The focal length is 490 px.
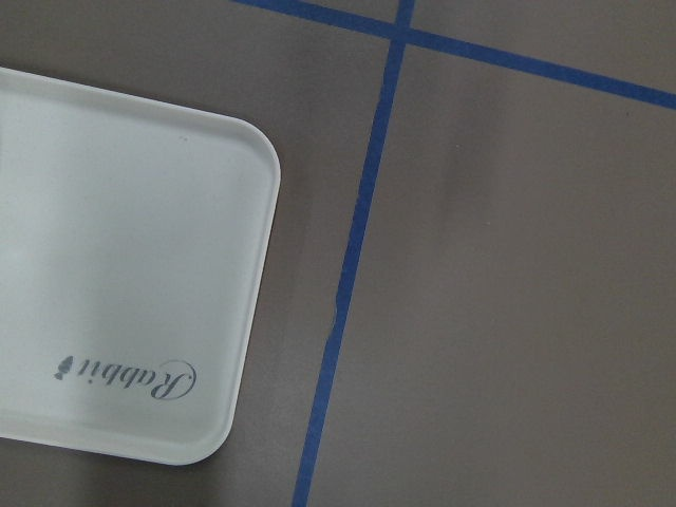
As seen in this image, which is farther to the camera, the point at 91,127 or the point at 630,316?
the point at 630,316

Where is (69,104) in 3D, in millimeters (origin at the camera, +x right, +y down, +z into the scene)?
(-168, -92, 303)

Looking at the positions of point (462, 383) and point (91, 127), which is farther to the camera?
point (462, 383)

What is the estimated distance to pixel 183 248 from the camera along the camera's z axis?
31.4 centimetres

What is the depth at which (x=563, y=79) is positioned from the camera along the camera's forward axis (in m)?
0.33

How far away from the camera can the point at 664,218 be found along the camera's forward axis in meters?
0.34

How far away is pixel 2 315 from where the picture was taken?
1.016 ft

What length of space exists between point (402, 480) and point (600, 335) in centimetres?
17.2

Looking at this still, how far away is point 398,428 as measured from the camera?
0.34 m

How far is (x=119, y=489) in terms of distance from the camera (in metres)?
0.33

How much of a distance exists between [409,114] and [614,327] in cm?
20.7

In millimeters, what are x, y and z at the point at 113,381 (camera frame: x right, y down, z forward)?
(-146, 85, 317)

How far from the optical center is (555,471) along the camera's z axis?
34.6 cm

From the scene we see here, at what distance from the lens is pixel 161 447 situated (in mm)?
321

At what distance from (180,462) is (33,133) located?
9.03 inches

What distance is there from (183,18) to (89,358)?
0.742ft

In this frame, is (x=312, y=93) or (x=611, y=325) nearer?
(x=312, y=93)

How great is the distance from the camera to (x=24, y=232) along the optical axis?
307 mm

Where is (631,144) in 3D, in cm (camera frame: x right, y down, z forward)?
(20.1, -7.4, 33.4)

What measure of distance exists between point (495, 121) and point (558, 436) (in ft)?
0.74

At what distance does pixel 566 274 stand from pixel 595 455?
0.13 metres
